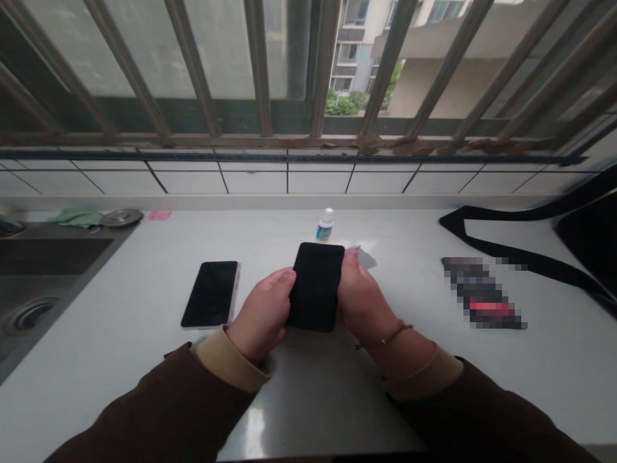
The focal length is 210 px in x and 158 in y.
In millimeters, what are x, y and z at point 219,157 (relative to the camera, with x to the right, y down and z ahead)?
(-187, -207, 422)

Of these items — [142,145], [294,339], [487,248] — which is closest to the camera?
[294,339]

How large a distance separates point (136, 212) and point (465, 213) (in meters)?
0.833

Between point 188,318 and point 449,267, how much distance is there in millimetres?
480

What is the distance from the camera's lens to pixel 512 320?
0.337 meters

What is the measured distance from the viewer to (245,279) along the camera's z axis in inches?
14.82

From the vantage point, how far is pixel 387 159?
18.19 inches

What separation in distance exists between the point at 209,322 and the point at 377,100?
0.561 m

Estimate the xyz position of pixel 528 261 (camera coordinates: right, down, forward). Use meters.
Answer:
(0.453, 0.083, 0.460)

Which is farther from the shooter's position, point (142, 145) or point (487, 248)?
point (487, 248)

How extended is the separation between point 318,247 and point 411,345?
0.634 feet

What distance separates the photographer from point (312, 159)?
1.451 feet

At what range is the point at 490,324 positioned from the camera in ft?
1.129

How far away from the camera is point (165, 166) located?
1.405ft

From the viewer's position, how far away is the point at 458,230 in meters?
0.536

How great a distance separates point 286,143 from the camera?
415 mm

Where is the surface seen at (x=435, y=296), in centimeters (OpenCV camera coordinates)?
(22.0, 15.2, 37.7)

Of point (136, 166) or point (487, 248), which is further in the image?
point (487, 248)

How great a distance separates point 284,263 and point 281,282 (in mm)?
125

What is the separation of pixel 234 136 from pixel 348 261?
15.23 inches

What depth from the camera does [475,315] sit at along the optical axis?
352 mm

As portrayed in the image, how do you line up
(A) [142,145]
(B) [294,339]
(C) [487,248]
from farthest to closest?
(C) [487,248]
(A) [142,145]
(B) [294,339]
